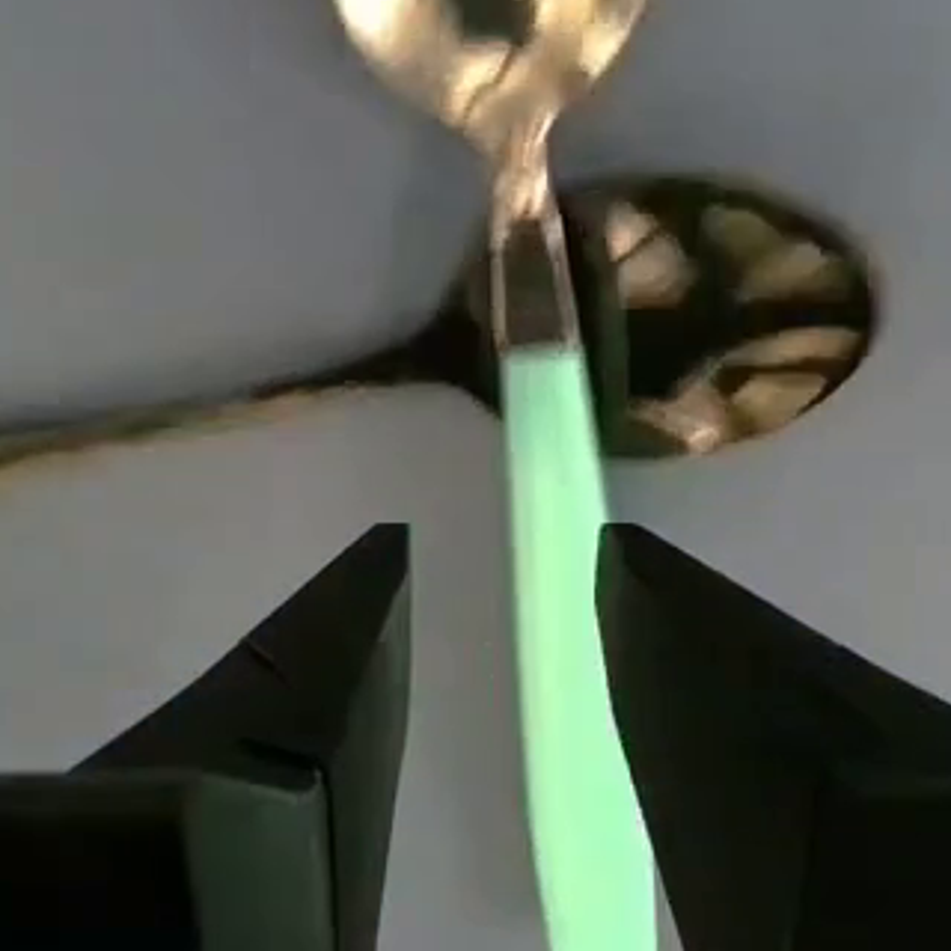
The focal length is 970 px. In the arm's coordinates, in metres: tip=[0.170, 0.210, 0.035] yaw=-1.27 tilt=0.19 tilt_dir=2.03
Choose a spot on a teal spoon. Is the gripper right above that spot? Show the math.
Teal spoon: pixel (515, 239)
Going straight down, the gripper lands at: (549, 499)
Error right in the image ≈ -0.006 m
Error up in the image ≈ 0.033 m
Image right, in the arm's axes = (cos(yaw), sin(yaw)) = (cos(-1.27), sin(-1.27)) = (0.296, -0.955)
Image up, in the arm's axes = (-sin(yaw), cos(yaw)) = (0.955, 0.296)
Move = error right × image right + error up × image up = -0.006 × (0.296, -0.955) + 0.033 × (0.955, 0.296) = (0.030, 0.015) m
Target = tip + move = (0.170, 0.210) + (0.030, 0.015) = (0.200, 0.225) m
Length of the move = √(0.030² + 0.015²) = 0.034 m
Lined up (within 0.02 m)? 0.034 ≥ 0.02, so no
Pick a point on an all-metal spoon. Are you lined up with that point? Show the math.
All-metal spoon: pixel (325, 387)
Going straight down, the gripper lands at: (549, 499)
Error right in the image ≈ -0.032 m
Error up in the image ≈ 0.011 m
Image right, in the arm's axes = (cos(yaw), sin(yaw)) = (cos(-1.27), sin(-1.27)) = (0.296, -0.955)
Image up, in the arm's axes = (-sin(yaw), cos(yaw)) = (0.955, 0.296)
Move = error right × image right + error up × image up = -0.032 × (0.296, -0.955) + 0.011 × (0.955, 0.296) = (0.001, 0.034) m
Target = tip + move = (0.170, 0.210) + (0.001, 0.034) = (0.171, 0.244) m
Length of the move = √(0.001² + 0.034²) = 0.034 m
Lined up (within 0.02 m)? 0.034 ≥ 0.02, so no
